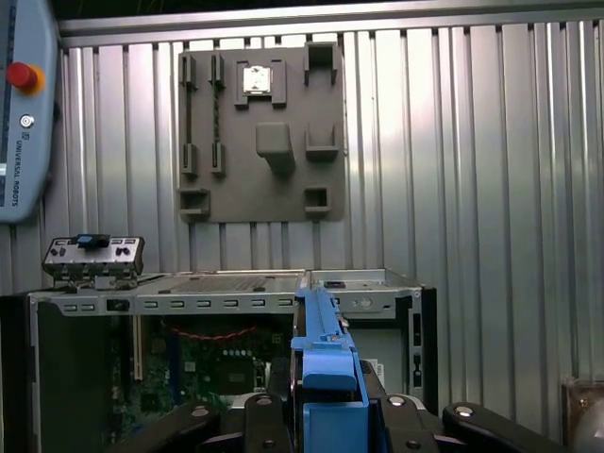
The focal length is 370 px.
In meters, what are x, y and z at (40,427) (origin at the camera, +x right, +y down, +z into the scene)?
(-0.222, 0.167, 0.313)

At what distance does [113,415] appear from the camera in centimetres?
46.0

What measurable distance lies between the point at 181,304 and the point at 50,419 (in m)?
0.169

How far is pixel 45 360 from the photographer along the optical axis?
0.324 m

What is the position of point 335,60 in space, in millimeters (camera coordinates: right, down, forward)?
(40, -203, 443)

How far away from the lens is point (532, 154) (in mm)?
466

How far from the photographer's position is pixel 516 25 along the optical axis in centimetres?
46.7

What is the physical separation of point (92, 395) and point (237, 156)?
325 mm

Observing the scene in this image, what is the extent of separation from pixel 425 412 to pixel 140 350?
0.421 meters

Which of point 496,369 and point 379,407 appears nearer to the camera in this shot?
point 379,407

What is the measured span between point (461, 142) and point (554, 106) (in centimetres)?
12.7

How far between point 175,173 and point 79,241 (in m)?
0.169

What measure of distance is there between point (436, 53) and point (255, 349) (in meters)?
0.436

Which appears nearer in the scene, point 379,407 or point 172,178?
point 379,407

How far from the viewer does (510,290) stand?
1.529ft

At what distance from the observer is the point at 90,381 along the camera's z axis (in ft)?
1.347

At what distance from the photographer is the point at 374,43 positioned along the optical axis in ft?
1.557

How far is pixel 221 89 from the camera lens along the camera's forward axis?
0.466 m

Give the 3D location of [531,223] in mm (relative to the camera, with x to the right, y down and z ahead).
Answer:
(289, -10, 466)

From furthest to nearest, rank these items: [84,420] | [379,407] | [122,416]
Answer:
[122,416] → [84,420] → [379,407]

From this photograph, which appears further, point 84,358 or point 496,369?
point 496,369

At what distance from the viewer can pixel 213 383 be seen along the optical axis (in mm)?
457

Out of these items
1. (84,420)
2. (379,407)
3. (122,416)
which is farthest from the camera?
(122,416)
